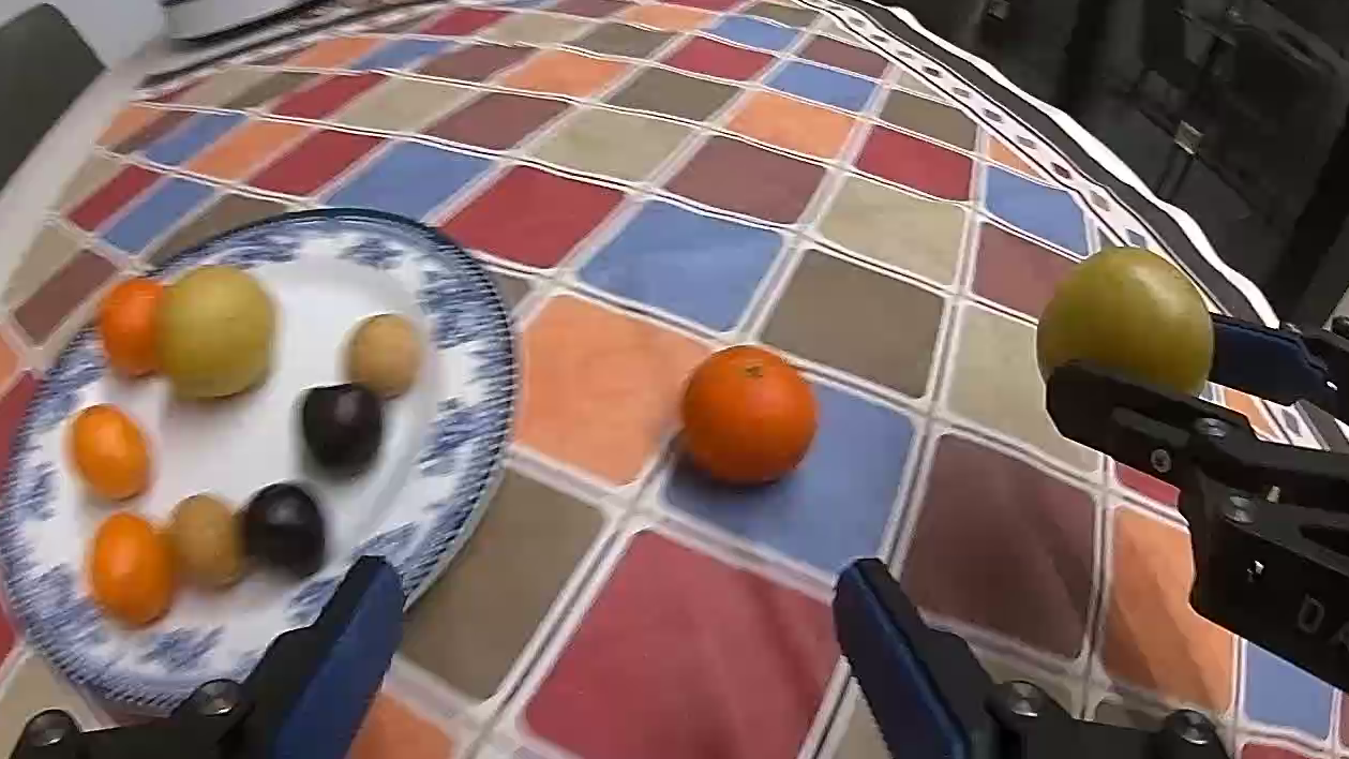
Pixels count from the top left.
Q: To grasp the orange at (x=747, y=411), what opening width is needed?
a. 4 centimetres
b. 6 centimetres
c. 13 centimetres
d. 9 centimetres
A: a
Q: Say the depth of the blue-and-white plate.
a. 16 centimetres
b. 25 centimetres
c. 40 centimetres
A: b
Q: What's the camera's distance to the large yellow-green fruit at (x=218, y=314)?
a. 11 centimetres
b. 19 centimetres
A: b
